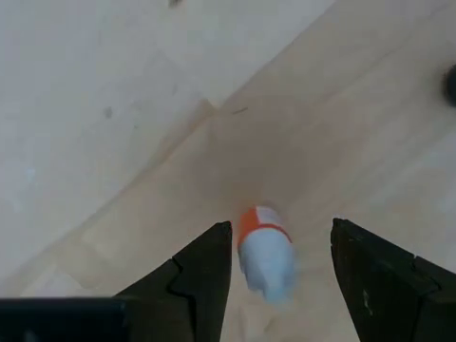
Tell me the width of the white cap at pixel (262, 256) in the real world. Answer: 16 mm
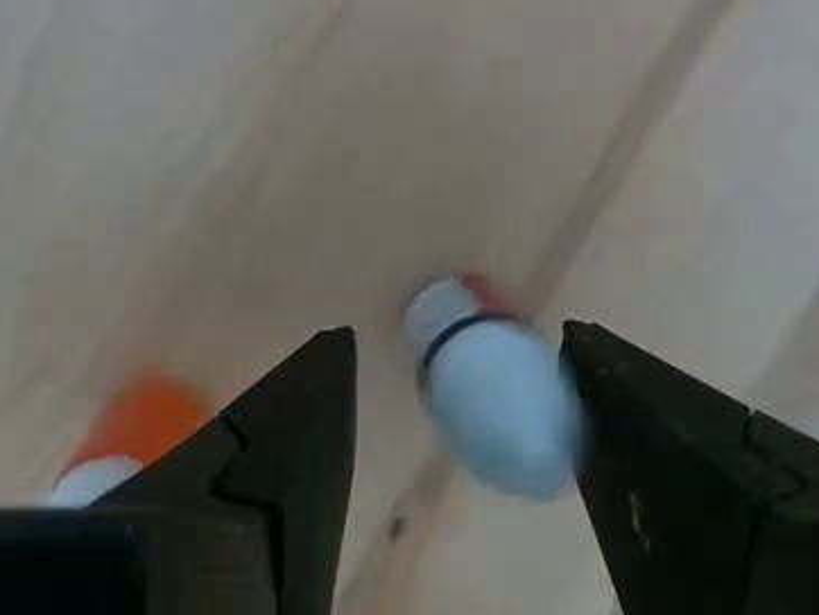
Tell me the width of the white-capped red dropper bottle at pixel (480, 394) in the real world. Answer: 19 mm
